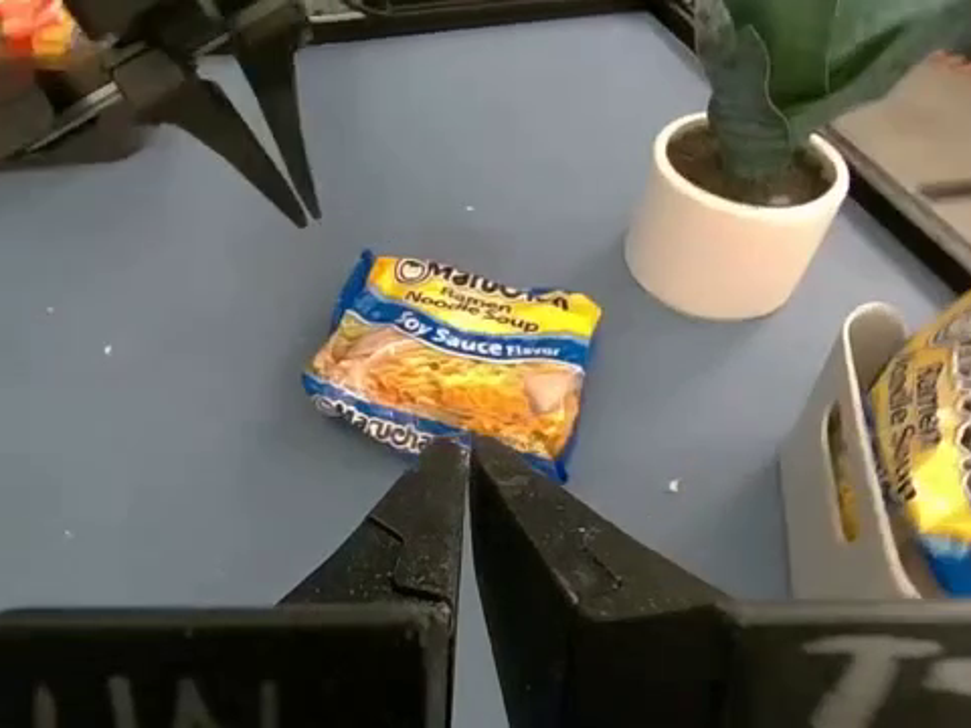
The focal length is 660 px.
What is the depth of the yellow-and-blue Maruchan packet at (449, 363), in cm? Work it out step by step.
Real span ~ 12.4 cm
Opposite edges: (328, 337), (579, 391)
Span in pixels = sqrt((579 - 328)**2 + (391 - 337)**2) = 257 px
Depth = focal length * real span / span in pixels = 660 * 12.4 / 257 = 31.8 cm
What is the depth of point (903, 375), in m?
0.232
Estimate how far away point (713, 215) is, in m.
0.324
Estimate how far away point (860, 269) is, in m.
0.399
